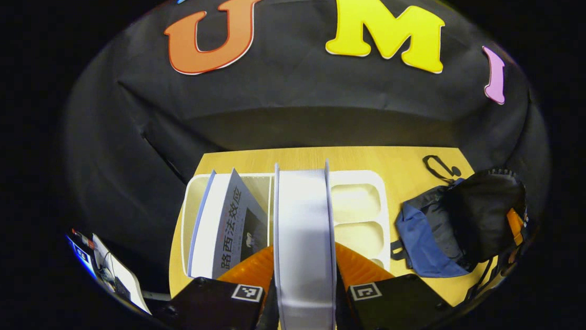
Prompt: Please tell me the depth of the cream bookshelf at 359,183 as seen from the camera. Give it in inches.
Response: Somewhere near 9.4 inches.

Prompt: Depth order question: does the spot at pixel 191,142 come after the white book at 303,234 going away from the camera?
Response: yep

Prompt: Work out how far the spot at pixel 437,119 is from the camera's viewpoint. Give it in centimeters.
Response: That's 38.3 centimeters.

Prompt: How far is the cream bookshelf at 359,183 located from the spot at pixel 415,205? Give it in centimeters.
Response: 24.2 centimeters

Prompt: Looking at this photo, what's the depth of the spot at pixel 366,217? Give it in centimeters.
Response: Roughly 21.5 centimeters.

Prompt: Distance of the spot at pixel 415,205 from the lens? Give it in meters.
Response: Around 0.330 meters.

